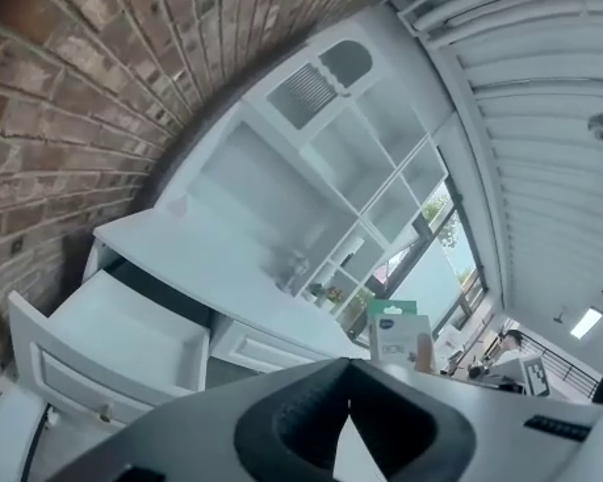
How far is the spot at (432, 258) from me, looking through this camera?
approximately 205 centimeters
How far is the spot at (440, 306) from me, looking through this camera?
approximately 241 centimeters
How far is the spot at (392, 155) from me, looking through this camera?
approximately 104 centimeters
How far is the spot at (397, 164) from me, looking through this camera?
approximately 94 centimeters
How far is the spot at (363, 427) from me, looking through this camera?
approximately 7 centimeters
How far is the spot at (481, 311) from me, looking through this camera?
approximately 275 centimeters
